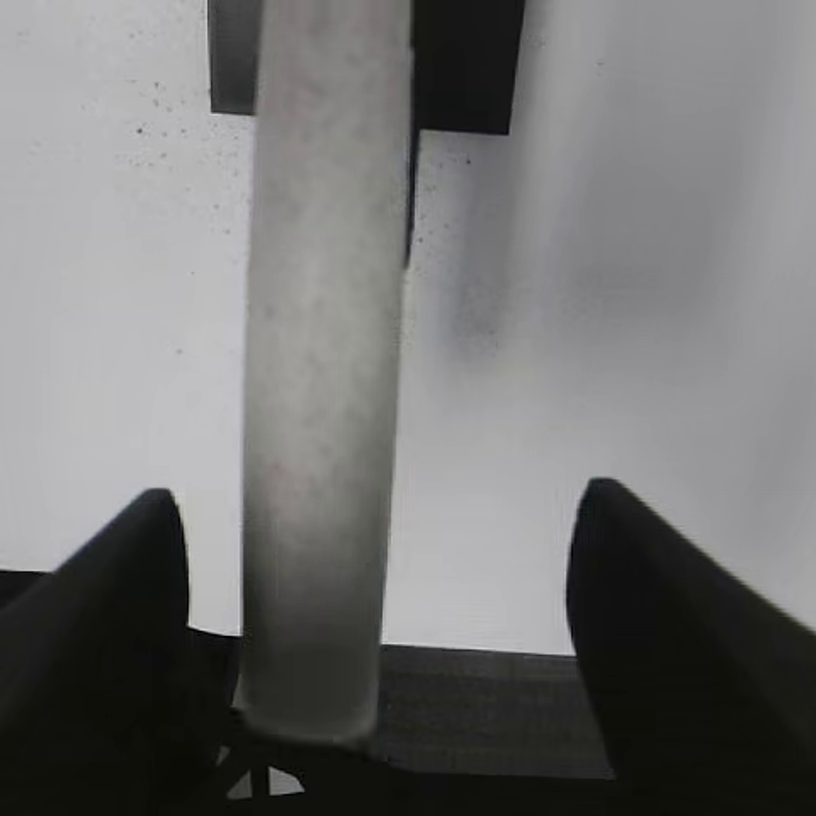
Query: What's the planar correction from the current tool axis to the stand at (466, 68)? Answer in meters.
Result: 0.023 metres right / 0.057 metres up
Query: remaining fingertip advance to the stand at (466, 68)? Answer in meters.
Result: 0.120 metres
